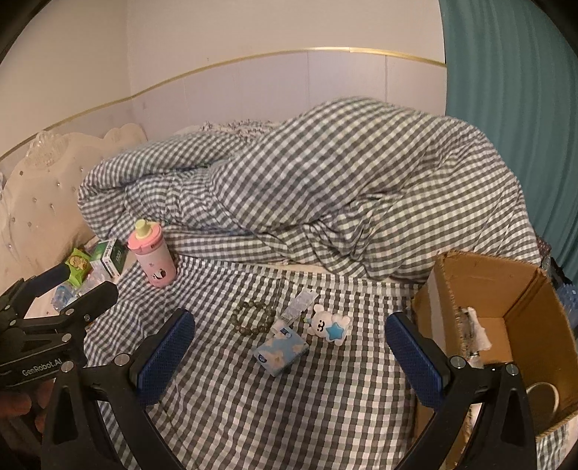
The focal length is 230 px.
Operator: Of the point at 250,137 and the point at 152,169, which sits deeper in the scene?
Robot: the point at 250,137
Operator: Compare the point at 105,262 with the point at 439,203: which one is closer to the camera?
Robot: the point at 439,203
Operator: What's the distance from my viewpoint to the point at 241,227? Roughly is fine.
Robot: 47 centimetres
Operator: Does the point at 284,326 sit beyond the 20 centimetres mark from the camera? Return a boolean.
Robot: true
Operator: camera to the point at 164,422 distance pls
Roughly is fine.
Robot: 22 centimetres
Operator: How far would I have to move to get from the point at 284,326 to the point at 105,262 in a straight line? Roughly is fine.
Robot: 50 centimetres
